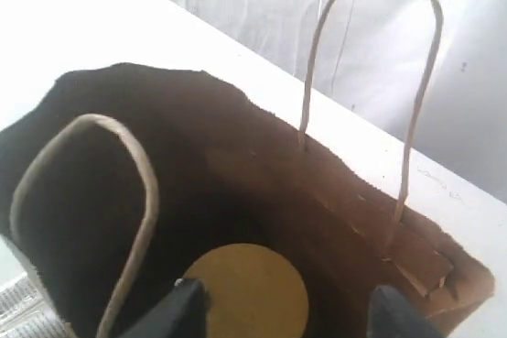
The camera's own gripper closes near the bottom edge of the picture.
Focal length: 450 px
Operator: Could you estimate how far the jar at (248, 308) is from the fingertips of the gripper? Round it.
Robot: 19 centimeters.
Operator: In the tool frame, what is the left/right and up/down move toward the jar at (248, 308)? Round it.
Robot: Left by 3 centimeters, down by 11 centimeters.
